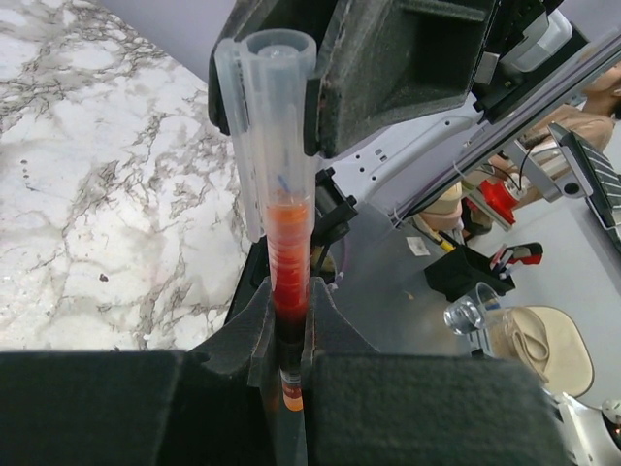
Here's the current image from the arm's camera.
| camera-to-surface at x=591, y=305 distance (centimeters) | 214.0 |
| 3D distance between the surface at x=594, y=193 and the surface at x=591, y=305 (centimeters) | 205.2 |
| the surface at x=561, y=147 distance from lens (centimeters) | 55.3 |
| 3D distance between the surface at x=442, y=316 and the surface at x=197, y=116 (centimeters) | 61.0 |
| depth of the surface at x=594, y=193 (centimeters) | 52.7 |
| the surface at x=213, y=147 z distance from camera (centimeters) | 62.2 |
